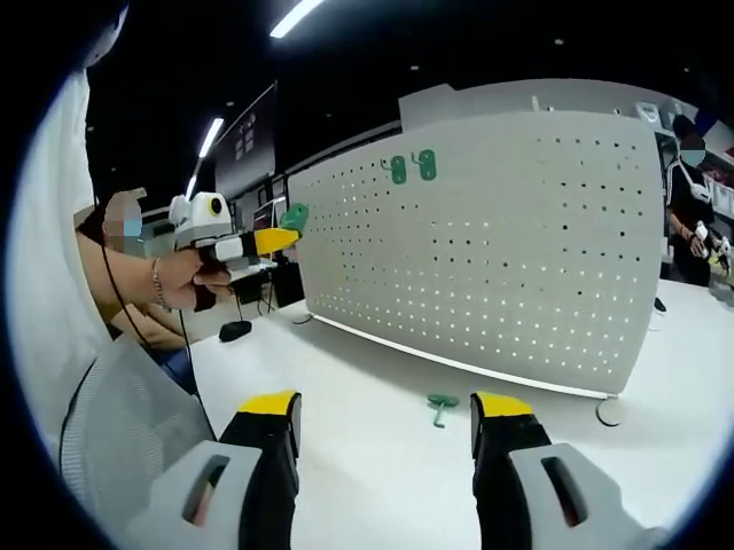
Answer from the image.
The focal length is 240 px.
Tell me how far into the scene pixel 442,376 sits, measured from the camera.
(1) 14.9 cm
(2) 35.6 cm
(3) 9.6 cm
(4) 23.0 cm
2
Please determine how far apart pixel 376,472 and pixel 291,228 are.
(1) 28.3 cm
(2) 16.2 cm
1
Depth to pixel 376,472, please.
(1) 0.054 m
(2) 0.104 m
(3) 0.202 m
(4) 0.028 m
3
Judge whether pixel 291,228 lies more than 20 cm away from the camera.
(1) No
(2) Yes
2
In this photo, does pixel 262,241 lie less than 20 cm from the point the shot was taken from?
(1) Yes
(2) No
2
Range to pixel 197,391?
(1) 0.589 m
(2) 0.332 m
2
